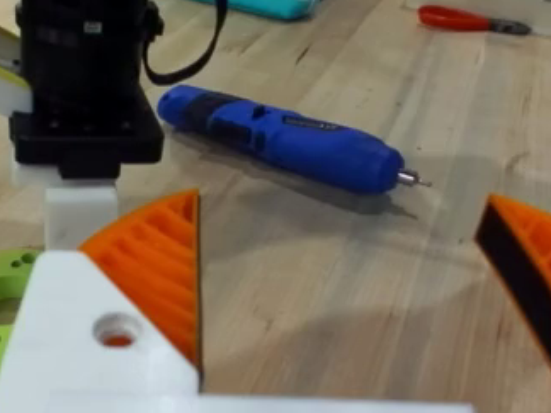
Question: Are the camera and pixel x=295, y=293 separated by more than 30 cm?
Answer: Yes.

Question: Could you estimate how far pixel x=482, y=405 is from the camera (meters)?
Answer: I'd estimate 0.348 m.

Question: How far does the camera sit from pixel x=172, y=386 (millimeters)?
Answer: It's 100 mm away.

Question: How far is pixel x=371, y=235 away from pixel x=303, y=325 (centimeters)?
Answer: 10.2 cm

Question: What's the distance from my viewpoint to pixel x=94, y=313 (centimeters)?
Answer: 11.0 cm or so.

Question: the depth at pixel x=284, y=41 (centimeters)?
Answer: Somewhere near 69.9 cm.

